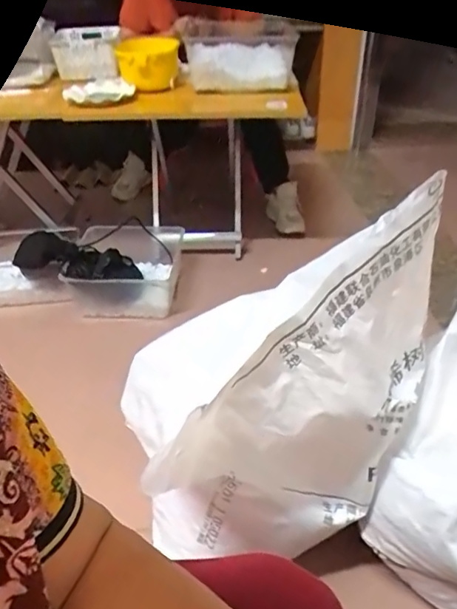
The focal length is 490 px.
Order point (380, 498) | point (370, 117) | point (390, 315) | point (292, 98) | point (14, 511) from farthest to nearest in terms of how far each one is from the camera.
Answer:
point (370, 117), point (292, 98), point (380, 498), point (390, 315), point (14, 511)

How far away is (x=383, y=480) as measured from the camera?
2.205 feet

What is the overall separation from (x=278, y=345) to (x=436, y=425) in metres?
0.288

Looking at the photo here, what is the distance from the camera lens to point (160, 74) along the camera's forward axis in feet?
4.148

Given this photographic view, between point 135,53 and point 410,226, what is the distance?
1014mm

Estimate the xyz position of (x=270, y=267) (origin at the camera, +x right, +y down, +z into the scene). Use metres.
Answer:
(0.136, -0.122, 1.589)

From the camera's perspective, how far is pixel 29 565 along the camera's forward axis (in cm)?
23.4

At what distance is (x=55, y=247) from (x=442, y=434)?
1035 millimetres

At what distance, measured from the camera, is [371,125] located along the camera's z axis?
6.922 ft

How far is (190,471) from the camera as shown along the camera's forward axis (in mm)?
540

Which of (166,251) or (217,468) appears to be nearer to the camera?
(217,468)

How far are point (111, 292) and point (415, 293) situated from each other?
3.035 feet

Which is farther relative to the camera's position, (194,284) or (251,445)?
(194,284)

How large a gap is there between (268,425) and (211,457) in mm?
73

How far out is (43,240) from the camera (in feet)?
4.254

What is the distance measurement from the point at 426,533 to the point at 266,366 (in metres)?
0.343

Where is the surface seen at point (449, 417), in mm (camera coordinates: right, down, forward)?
(277, 142, 612)

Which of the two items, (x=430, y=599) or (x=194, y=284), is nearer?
(x=430, y=599)

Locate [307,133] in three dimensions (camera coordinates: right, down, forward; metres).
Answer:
(0.368, -0.801, 2.278)

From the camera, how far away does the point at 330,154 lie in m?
1.963

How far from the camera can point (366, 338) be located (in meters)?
0.539

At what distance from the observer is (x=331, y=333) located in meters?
0.500

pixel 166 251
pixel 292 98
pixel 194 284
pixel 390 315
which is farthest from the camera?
pixel 194 284
